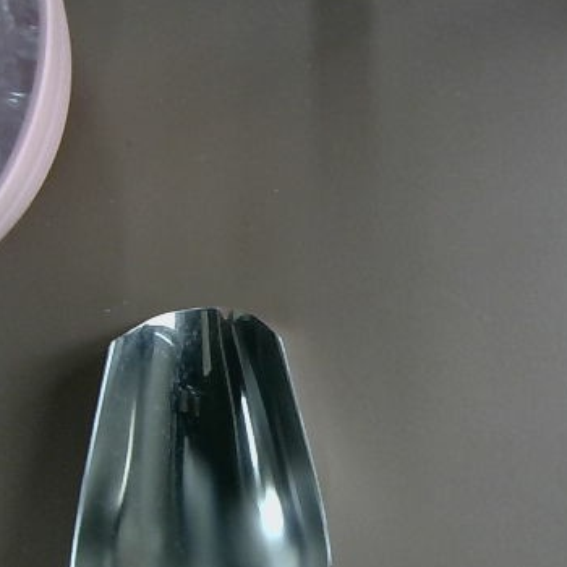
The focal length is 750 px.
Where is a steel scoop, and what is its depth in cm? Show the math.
Pixel: (203, 549)
Endpoints: (83, 481), (316, 481)
Span in pixels = 316 - 83 = 233 px
Physical span ≈ 8.8 cm
Distance from the camera = focal length × physical span / span in pixels = 750 × 8.8 / 233 = 28.3 cm
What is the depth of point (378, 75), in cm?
31.9
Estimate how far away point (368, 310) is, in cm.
31.6
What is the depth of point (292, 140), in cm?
31.9
